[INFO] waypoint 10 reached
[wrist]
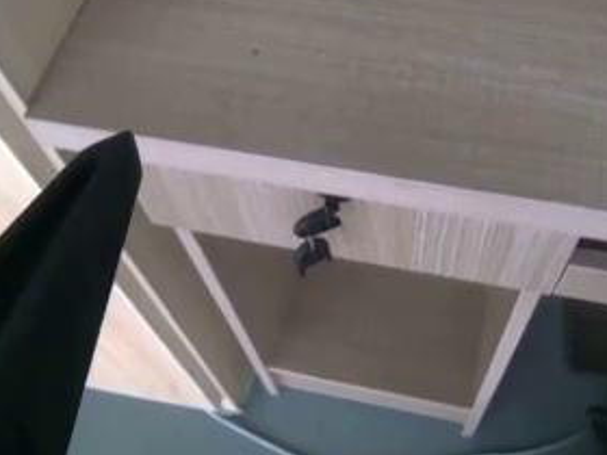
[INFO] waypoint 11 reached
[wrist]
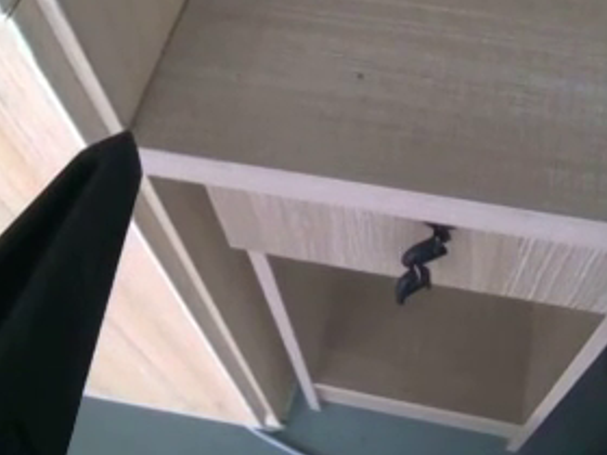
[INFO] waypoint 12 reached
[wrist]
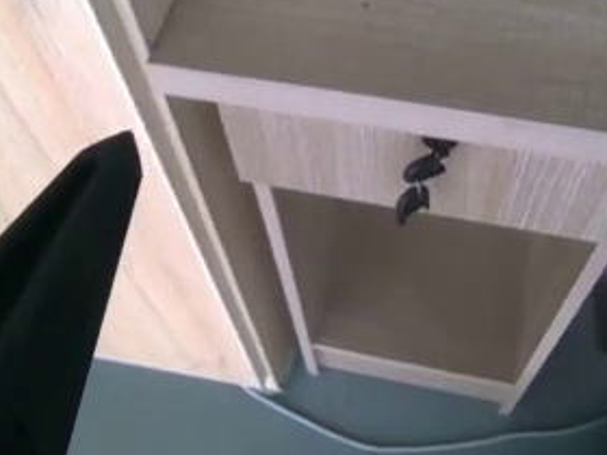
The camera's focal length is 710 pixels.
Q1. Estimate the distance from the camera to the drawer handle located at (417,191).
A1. The drawer handle located at (417,191) has a depth from the camera of 43.2cm.

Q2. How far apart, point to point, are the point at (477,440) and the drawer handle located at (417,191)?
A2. A straight line from the point at (477,440) to the drawer handle located at (417,191) would be 63.2cm long.

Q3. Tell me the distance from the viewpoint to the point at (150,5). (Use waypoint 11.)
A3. The depth of the point at (150,5) is 37.5cm.

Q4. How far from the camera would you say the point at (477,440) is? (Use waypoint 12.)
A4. The depth of the point at (477,440) is 95.8cm.

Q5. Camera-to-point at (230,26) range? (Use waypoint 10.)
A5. The point at (230,26) has a depth from the camera of 40.9cm.

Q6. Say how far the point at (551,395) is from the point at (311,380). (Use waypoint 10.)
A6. In the real scene, the point at (551,395) and the point at (311,380) are separated by 33.4cm, point to point.

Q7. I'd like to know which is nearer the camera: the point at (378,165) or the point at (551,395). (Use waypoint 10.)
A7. Of the two, the point at (378,165) and the point at (551,395), the one nearest the camera is the point at (378,165).

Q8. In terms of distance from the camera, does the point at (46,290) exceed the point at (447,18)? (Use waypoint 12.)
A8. nope

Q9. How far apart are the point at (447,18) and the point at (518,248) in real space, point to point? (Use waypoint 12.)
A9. The Euclidean distance from the point at (447,18) to the point at (518,248) measures 61.8cm.

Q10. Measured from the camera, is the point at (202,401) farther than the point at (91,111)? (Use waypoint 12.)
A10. yep

